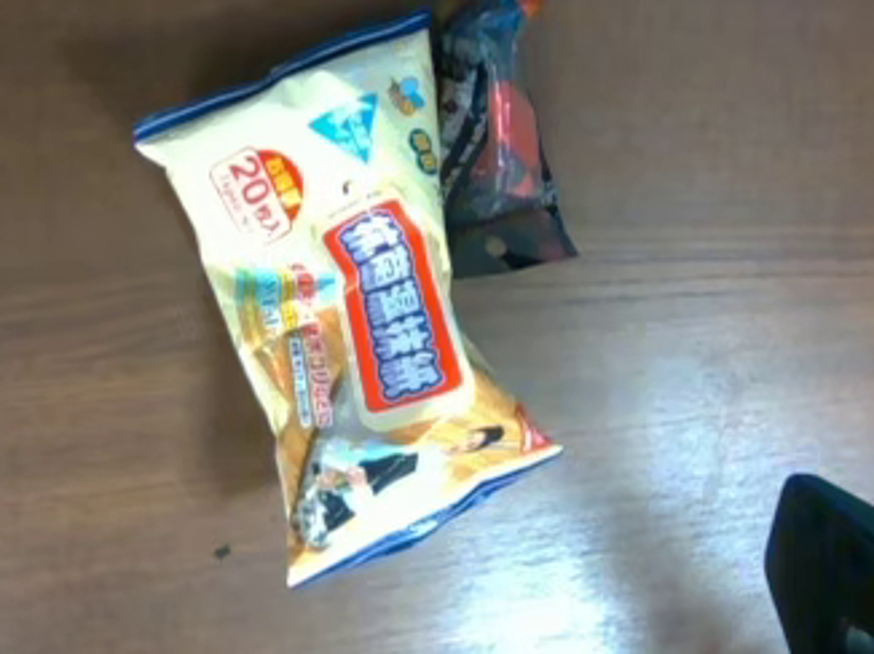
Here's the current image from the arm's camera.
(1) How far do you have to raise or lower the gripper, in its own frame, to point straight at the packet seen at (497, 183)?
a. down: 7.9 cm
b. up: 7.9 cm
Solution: a
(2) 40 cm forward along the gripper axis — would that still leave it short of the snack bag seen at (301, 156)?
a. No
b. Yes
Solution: a
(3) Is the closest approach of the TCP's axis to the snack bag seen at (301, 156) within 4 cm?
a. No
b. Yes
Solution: a
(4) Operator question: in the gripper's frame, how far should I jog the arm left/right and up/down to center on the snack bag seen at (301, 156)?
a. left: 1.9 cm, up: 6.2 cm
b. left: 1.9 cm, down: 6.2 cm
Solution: b
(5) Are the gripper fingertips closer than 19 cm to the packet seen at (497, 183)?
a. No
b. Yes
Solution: a
